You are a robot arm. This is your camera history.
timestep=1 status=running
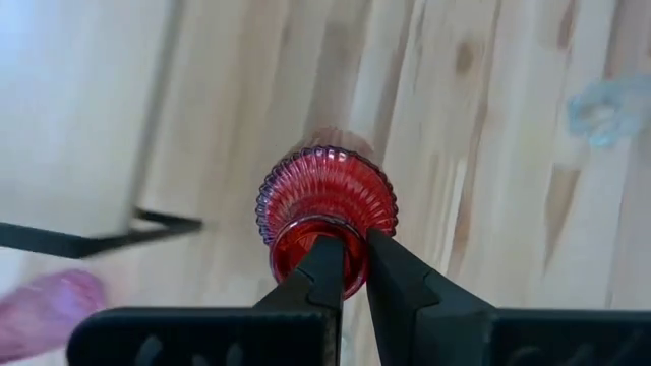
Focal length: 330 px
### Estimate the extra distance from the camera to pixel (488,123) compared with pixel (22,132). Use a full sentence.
Behind pixel (22,132), at a greater camera distance, sits pixel (488,123), by 6.6in.

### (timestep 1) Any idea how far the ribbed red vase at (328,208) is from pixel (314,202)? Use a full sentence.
Between the ribbed red vase at (328,208) and pixel (314,202), the distance is 0.2in.

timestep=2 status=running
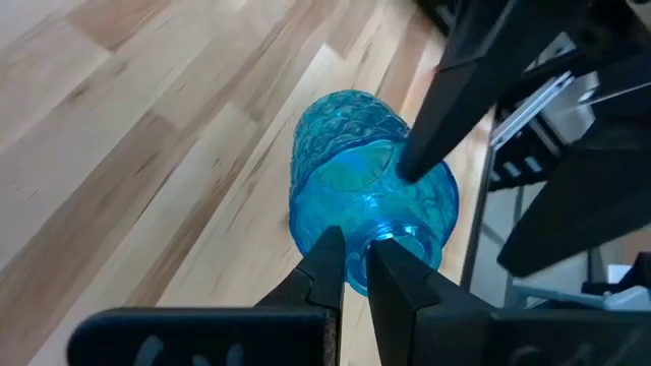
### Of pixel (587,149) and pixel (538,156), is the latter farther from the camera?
yes

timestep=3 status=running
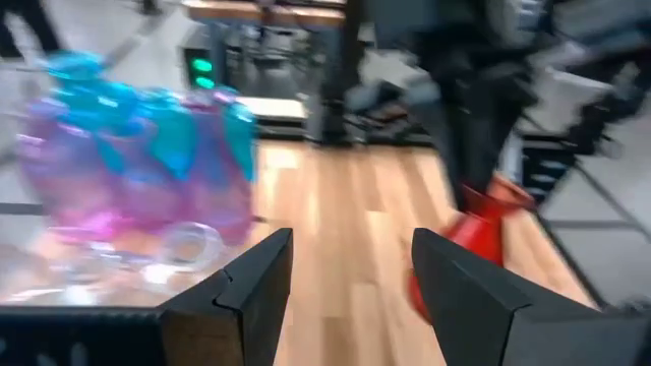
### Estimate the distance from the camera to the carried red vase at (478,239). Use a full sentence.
From the viewpoint of this photo, the carried red vase at (478,239) is 8.1in away.

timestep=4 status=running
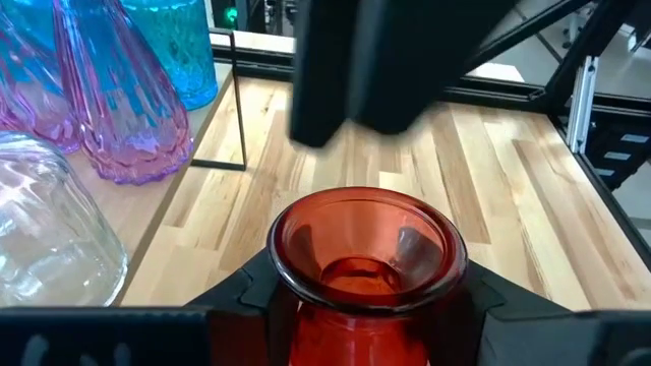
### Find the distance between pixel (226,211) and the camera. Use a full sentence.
The scene depth at pixel (226,211) is 15.2in.

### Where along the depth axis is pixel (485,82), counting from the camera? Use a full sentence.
The camera sees pixel (485,82) at a depth of 24.4in.

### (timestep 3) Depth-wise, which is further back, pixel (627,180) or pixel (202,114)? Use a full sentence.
Out of pixel (627,180) and pixel (202,114), the one further from the camera is pixel (627,180).

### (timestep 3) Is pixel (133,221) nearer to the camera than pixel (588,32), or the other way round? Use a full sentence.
Comparing pixel (588,32) with pixel (133,221), the nearer to the camera is pixel (588,32).

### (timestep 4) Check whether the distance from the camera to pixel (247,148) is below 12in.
no

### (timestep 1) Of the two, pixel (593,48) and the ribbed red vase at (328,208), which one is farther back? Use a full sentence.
Depth comparison of pixel (593,48) and the ribbed red vase at (328,208): the farther is pixel (593,48).

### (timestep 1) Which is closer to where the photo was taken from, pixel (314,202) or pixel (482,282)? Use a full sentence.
Weighing pixel (314,202) against pixel (482,282) for camera distance, the nearer is pixel (314,202).

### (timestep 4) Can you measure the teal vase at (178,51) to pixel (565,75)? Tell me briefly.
Straight-line distance, the teal vase at (178,51) to pixel (565,75): 23.6in.

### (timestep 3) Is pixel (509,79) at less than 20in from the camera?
yes

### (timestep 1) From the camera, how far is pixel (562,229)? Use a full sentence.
Pixel (562,229) appears at a camera distance of 13.8in.

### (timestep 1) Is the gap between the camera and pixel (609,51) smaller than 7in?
no

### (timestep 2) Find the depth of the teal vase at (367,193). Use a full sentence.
The distance from the camera to the teal vase at (367,193) is 4.3in.

